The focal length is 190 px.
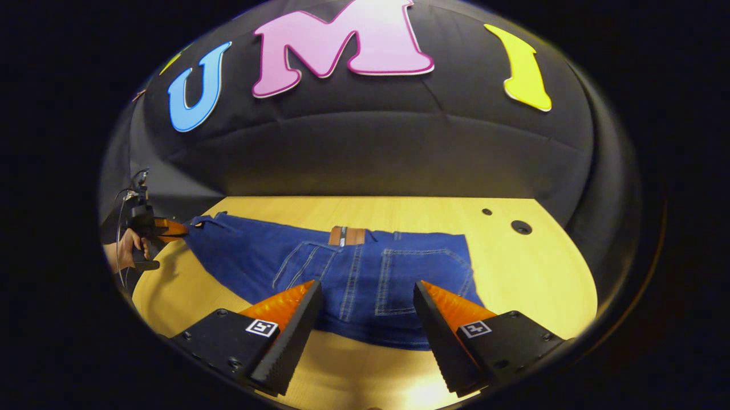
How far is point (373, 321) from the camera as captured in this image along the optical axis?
17.7 centimetres

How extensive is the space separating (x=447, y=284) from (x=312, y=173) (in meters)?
0.38

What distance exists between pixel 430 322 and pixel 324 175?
396 mm

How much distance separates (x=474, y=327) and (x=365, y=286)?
0.18 metres

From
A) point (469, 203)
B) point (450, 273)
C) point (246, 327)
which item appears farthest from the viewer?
point (469, 203)

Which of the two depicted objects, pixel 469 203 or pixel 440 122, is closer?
pixel 440 122

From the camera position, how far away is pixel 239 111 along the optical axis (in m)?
0.29

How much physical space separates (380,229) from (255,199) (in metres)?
0.42

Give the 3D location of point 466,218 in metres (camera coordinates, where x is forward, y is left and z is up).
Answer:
(0.352, -0.218, -0.023)

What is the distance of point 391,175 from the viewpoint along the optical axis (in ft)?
1.32

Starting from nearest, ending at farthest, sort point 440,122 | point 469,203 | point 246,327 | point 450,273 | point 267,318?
point 246,327, point 267,318, point 450,273, point 440,122, point 469,203

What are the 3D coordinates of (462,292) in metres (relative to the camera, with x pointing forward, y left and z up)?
(0.188, -0.125, -0.122)

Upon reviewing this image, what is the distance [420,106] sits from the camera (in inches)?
11.00

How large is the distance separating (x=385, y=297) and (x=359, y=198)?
30.6cm

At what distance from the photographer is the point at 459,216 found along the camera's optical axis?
36.1 cm

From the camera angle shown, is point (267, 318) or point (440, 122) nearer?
point (267, 318)

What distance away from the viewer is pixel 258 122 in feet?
1.04

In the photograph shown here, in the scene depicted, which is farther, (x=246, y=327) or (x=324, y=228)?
(x=324, y=228)

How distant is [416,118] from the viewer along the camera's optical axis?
0.30m

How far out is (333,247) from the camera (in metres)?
0.29

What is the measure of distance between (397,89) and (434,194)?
288 mm

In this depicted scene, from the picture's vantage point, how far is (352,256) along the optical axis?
27.1cm

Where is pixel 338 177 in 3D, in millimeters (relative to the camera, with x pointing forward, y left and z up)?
(420, 65, 85)
